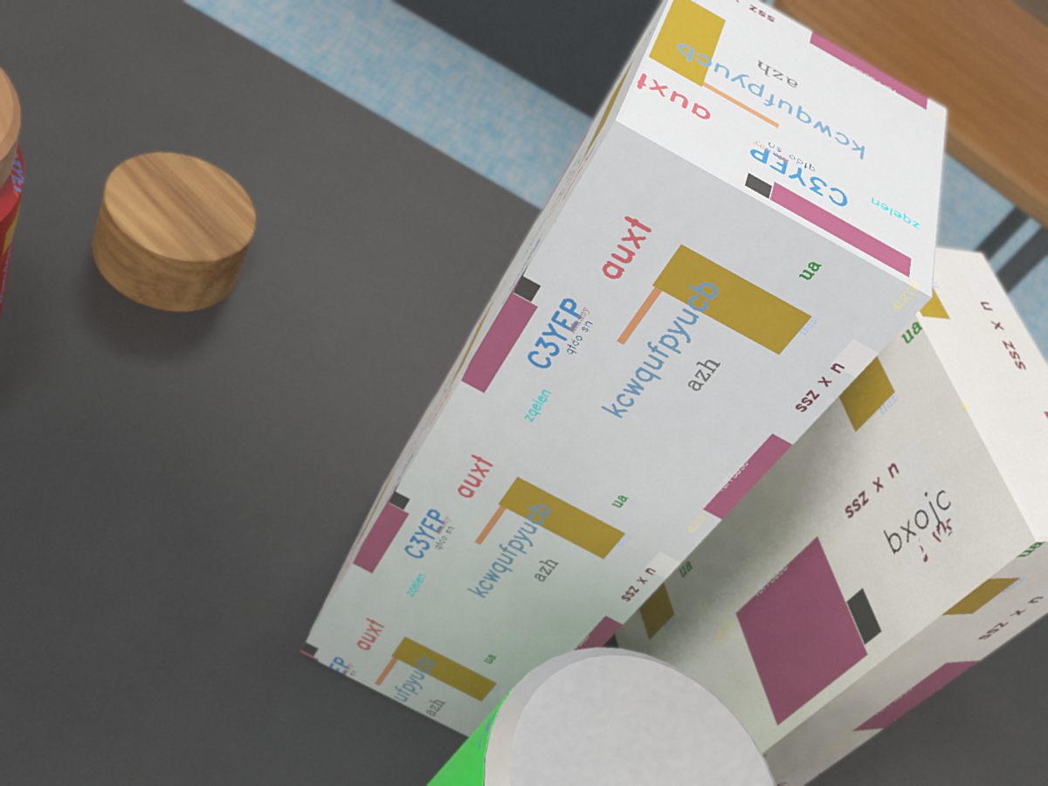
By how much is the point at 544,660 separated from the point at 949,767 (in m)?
0.194

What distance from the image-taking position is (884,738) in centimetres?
46.3

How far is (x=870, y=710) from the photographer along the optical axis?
360 mm

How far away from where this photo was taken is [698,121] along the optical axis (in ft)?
0.817

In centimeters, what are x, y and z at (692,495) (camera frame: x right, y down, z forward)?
(3.9, 2.4, 29.9)

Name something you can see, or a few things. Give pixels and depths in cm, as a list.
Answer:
- box (644, 354): 27.5 cm

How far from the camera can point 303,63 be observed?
1.785 metres

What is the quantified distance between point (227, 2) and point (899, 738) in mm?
1591

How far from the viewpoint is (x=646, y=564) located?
1.048 feet

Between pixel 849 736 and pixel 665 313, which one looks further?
pixel 849 736

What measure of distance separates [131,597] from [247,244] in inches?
5.24

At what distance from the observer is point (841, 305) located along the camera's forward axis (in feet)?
0.829

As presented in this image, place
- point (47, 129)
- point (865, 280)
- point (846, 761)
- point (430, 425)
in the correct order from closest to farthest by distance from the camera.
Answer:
point (865, 280) → point (430, 425) → point (846, 761) → point (47, 129)

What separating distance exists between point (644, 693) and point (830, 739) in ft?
0.342

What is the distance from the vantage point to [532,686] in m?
0.286

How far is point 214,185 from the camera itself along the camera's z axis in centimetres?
45.9

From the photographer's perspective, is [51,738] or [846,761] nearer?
[51,738]

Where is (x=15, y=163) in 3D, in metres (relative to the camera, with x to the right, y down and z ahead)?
(-0.129, -0.058, 0.328)
